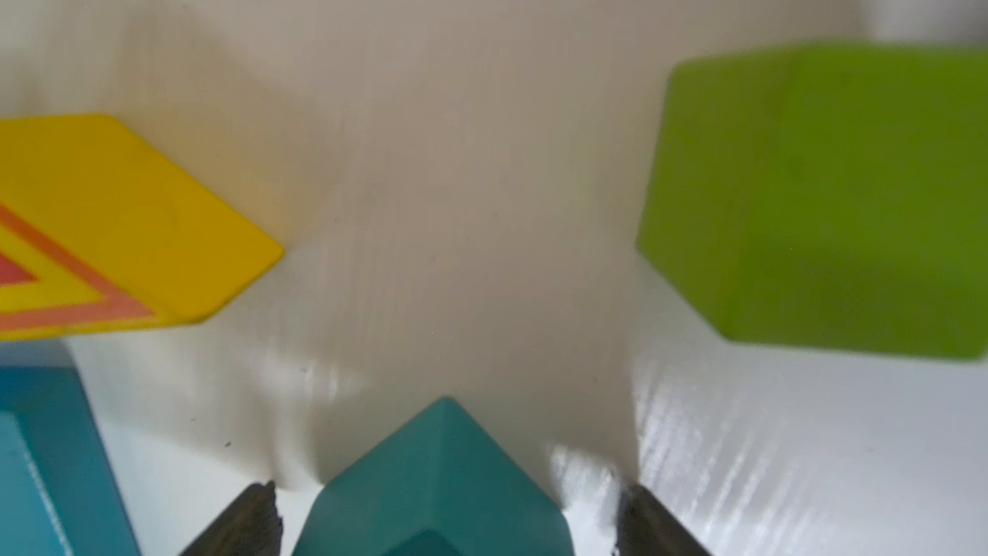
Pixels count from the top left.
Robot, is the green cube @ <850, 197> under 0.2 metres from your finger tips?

Yes

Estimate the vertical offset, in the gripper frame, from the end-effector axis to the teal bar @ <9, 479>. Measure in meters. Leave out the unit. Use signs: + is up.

+0.011

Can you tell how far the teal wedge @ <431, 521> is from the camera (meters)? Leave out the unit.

0.067

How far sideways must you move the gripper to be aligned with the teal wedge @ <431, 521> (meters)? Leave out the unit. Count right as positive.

-0.003

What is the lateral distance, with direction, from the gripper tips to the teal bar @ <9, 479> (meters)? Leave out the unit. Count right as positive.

-0.089

